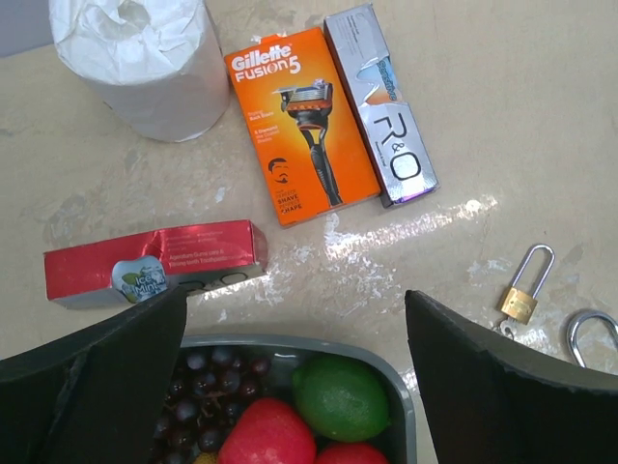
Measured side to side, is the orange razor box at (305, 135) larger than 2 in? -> Yes
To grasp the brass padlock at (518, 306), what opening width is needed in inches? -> I'd put it at 1.1 in.
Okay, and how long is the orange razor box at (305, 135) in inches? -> around 7.0 in
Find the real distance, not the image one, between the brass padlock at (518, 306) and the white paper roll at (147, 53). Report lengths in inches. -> That's roughly 15.0 in.
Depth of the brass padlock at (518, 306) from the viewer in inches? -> 14.0 in from the camera.
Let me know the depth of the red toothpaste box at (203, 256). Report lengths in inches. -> Roughly 12.7 in.
